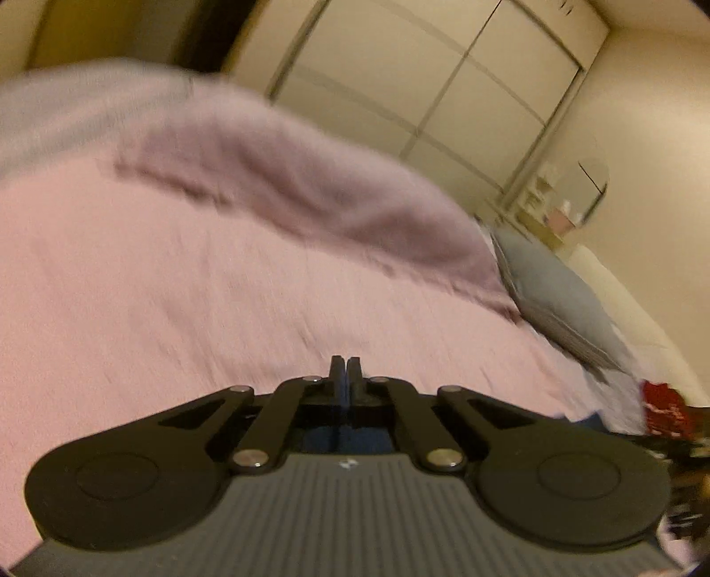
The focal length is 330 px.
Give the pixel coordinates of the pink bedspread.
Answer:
(178, 289)

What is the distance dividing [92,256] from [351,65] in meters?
1.692

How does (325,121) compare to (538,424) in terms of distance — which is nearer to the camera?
(538,424)

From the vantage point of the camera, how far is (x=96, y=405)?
0.136 m

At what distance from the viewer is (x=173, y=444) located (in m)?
0.060

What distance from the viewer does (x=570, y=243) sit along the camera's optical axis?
4.953 feet

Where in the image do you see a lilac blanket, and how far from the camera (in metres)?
[311, 187], 0.427 metres

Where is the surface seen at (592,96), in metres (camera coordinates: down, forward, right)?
(-1.319, 1.546, 1.712)

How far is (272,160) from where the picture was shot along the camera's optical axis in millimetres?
395

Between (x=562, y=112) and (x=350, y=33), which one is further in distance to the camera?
(x=562, y=112)

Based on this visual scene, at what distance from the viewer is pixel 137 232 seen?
25.4 centimetres

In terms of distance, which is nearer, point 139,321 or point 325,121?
point 139,321

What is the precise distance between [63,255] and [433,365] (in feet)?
1.253

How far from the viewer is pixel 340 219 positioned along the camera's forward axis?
1.475 ft

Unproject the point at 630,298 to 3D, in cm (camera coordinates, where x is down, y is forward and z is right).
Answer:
(5.1, 103.5, 121.8)

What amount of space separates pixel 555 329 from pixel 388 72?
5.048 feet

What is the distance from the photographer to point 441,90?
5.263 feet

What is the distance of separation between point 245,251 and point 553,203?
1.961 metres

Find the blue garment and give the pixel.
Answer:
(586, 417)

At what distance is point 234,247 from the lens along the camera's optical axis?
325mm
